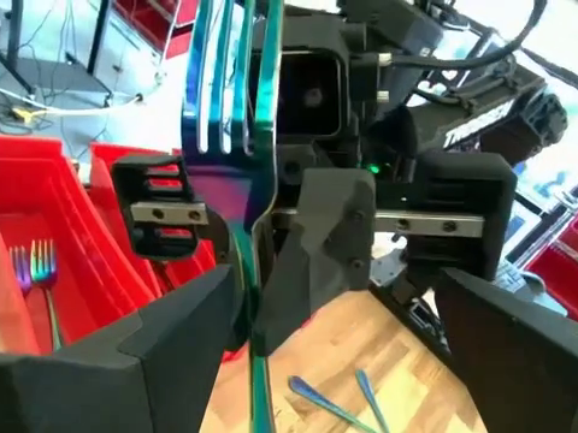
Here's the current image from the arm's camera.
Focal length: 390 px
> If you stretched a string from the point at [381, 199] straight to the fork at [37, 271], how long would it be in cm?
The vector from the point at [381, 199] to the fork at [37, 271] has a length of 40.0 centimetres.
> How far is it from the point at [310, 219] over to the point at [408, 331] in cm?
The distance separating the point at [310, 219] and the point at [408, 331] is roughly 59.5 centimetres.
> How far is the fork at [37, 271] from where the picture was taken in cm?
The depth of the fork at [37, 271] is 42.2 centimetres.
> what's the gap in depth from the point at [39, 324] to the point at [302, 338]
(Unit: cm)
With the point at [39, 324] set to zero depth, the point at [302, 338] sits at 15.4 centimetres.
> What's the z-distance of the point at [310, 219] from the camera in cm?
The point at [310, 219] has a depth from the camera of 15.0 centimetres.
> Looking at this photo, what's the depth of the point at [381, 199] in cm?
The depth of the point at [381, 199] is 18.4 centimetres.
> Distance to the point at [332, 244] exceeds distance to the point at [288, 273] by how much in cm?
Behind the point at [288, 273], at a greater camera distance, sits the point at [332, 244], by 2.2 centimetres.
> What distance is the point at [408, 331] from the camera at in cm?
In camera coordinates, the point at [408, 331] has a depth of 67.4 centimetres.
